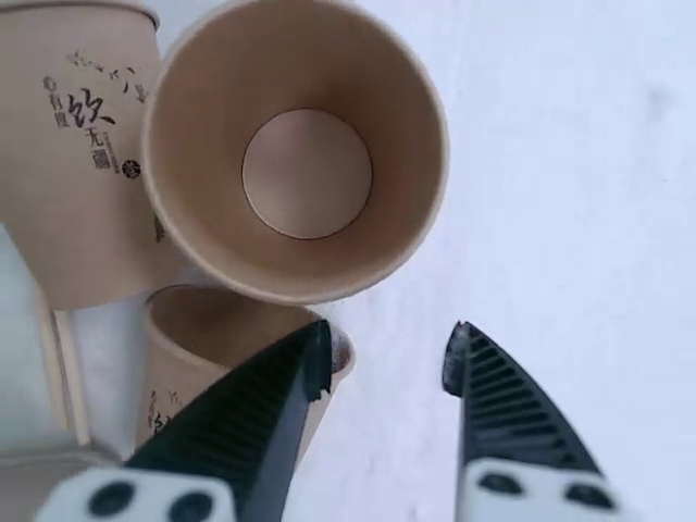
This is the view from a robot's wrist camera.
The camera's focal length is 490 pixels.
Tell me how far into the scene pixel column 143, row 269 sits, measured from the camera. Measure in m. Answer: 0.156
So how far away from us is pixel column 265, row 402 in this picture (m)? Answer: 0.100
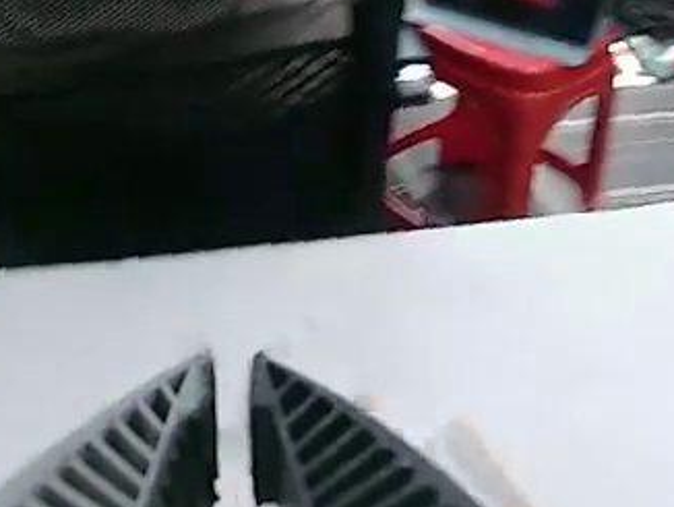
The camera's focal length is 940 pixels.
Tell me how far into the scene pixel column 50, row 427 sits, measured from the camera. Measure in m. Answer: 0.384
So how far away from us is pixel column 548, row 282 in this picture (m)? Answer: 0.458
